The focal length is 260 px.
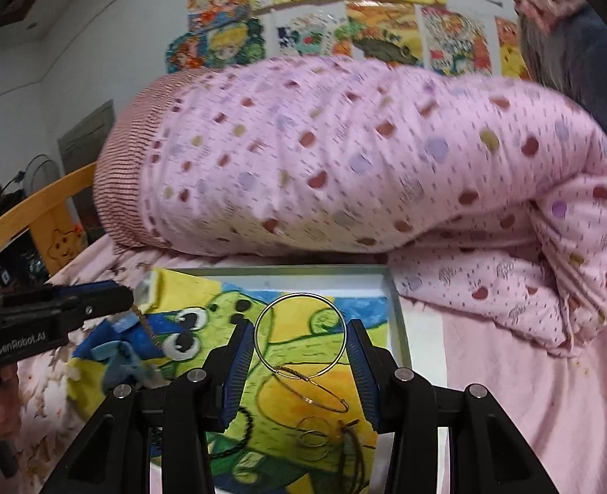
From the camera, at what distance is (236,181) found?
26.9 centimetres

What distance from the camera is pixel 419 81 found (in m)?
0.235

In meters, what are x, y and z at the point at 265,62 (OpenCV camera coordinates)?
(-0.066, -0.334, 0.377)

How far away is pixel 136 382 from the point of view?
0.196 meters

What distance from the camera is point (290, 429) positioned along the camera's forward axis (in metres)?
0.177

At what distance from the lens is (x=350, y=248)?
0.921 ft

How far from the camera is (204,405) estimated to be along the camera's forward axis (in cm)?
6.7

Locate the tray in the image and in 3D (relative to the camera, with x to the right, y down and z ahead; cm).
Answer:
[396, 303], at (9.6, 5.8, 24.9)

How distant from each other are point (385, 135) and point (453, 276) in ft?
0.586

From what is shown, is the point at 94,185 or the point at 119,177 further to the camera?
the point at 94,185

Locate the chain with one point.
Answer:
[150,333]

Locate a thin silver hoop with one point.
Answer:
(299, 294)

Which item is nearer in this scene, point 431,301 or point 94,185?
point 431,301

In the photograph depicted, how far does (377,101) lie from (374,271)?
0.630ft

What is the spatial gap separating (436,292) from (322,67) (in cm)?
34.4

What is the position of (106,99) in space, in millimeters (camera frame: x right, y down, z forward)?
(-1141, -888, 989)

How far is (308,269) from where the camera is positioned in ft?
1.031

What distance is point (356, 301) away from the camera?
29.5 cm

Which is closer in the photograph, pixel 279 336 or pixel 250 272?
pixel 279 336

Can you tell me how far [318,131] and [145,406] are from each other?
0.251 m

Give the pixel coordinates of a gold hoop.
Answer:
(309, 399)
